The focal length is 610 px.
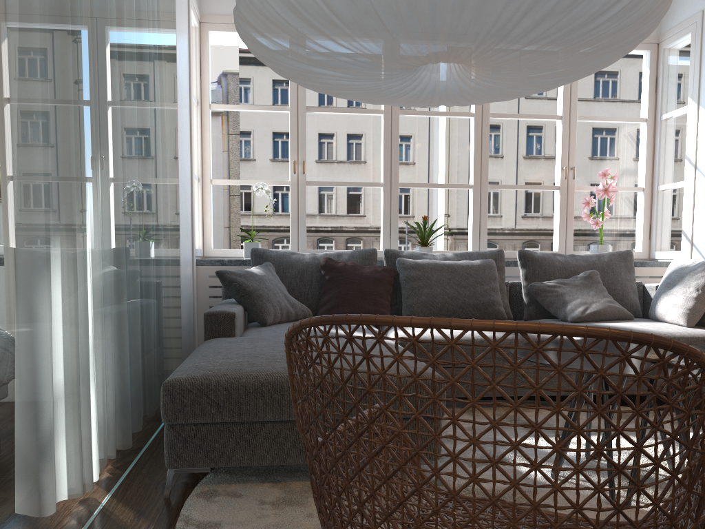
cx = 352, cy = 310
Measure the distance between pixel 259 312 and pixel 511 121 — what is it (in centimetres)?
5310

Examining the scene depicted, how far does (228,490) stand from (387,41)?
61.0 inches

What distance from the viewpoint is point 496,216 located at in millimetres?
52942

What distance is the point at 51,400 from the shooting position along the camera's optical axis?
1.56 metres

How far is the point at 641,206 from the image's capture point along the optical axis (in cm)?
1715

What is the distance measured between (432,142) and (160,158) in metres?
56.1

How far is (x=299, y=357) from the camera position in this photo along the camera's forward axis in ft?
3.38

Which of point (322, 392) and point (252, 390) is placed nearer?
point (322, 392)

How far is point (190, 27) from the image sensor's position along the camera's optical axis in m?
3.83

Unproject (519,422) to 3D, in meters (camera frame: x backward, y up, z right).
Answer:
(-2.99, -0.55, 0.82)

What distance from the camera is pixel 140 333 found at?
251 centimetres

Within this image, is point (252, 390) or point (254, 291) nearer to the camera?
point (252, 390)

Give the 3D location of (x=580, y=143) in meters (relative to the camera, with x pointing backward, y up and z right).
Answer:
(-50.16, 13.73, 18.75)

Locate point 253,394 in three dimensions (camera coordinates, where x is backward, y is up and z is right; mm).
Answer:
(-2026, -280, -331)

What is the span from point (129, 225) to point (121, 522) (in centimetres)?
110

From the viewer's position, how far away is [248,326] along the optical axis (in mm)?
3550

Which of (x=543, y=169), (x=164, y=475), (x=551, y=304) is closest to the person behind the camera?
(x=164, y=475)

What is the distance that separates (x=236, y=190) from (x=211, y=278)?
5780 cm

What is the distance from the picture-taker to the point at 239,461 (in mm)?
2060

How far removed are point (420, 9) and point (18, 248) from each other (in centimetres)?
120

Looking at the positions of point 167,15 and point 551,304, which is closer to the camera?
point 167,15

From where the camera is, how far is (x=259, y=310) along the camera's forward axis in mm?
3361

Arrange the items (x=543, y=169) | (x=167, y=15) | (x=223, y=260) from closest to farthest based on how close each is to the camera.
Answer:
1. (x=167, y=15)
2. (x=223, y=260)
3. (x=543, y=169)
